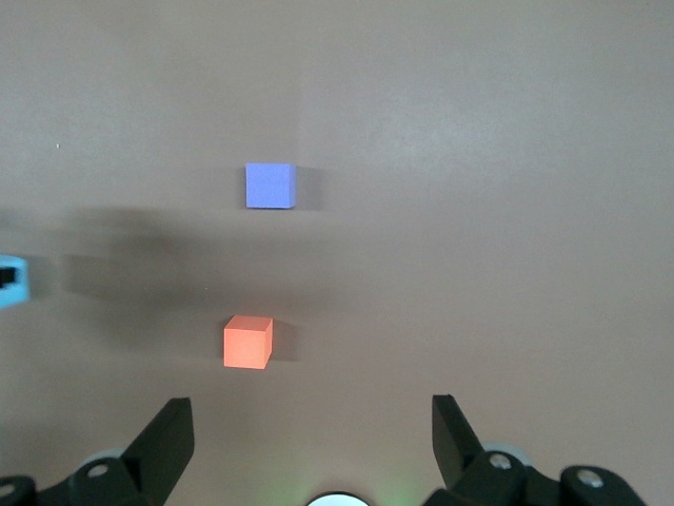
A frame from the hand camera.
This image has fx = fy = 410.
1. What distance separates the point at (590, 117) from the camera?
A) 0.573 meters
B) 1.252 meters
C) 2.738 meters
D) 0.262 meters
A
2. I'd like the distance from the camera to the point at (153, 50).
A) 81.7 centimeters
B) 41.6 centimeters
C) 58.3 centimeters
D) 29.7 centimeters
C
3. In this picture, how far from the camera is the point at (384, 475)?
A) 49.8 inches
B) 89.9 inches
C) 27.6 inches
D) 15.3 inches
C
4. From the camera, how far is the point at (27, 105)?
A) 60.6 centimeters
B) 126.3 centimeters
A
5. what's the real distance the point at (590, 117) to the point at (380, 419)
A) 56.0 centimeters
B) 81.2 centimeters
A
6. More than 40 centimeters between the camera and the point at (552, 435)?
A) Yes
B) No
A
